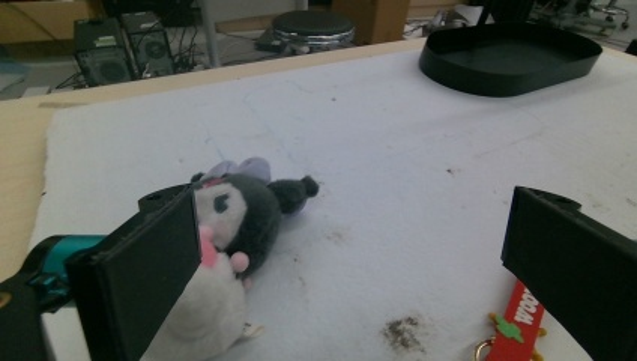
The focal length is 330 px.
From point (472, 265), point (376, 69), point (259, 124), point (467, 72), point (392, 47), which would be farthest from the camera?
point (392, 47)

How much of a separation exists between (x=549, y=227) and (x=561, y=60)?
22.66 inches

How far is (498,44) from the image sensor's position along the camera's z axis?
1.802ft

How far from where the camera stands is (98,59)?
1211 mm

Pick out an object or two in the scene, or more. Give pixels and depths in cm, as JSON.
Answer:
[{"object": "toy", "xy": [232, 226], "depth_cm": 16.2}]

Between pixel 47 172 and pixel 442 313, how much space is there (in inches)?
11.99

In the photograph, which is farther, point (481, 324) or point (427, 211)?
point (427, 211)

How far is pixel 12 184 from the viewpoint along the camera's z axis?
9.69 inches

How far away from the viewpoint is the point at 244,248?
16.7cm

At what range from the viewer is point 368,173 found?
0.28 meters

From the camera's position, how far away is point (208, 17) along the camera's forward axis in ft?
5.25

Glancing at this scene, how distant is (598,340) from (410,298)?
0.421 ft

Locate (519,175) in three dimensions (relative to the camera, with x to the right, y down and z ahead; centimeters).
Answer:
(17.6, -0.5, 28.5)

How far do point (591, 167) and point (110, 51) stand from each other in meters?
1.46

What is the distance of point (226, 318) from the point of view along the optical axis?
146 millimetres

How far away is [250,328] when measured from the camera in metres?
0.17

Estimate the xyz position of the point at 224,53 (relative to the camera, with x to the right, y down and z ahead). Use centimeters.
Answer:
(-60.4, -81.6, 208.6)

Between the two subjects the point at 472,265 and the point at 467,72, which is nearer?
the point at 472,265
